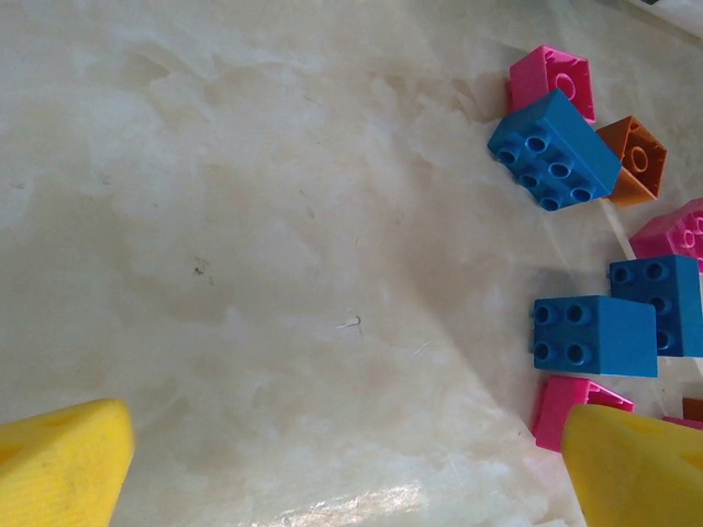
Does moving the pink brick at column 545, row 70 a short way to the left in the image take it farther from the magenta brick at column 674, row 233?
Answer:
yes
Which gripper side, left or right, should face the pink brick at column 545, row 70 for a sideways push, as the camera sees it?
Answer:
right
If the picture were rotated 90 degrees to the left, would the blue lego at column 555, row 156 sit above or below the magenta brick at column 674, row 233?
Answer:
below
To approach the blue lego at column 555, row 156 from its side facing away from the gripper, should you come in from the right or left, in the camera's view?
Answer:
right
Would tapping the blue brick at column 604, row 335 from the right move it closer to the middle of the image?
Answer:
yes
